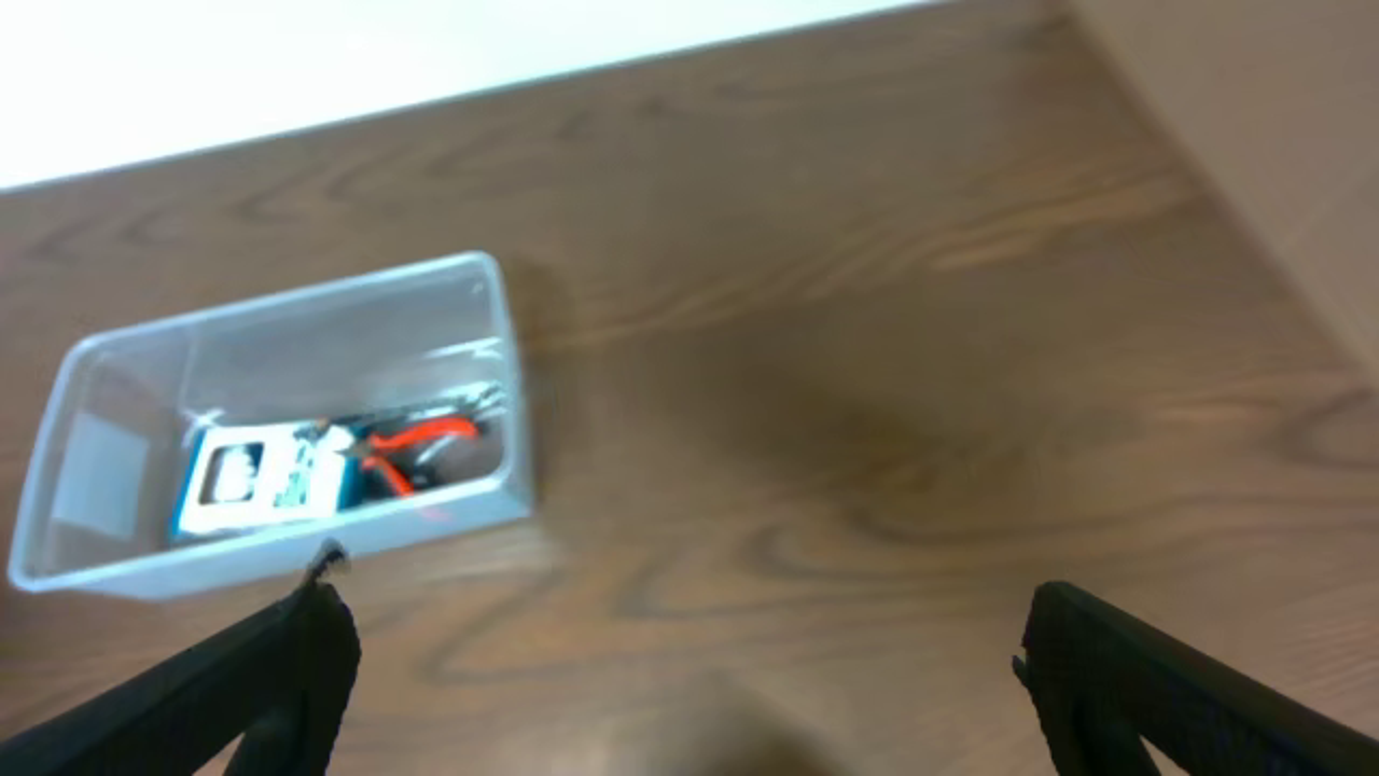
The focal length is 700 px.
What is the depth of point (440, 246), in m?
0.644
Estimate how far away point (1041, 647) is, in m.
0.090
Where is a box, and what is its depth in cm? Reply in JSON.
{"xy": [380, 341], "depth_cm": 56.5}
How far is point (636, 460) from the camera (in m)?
0.528
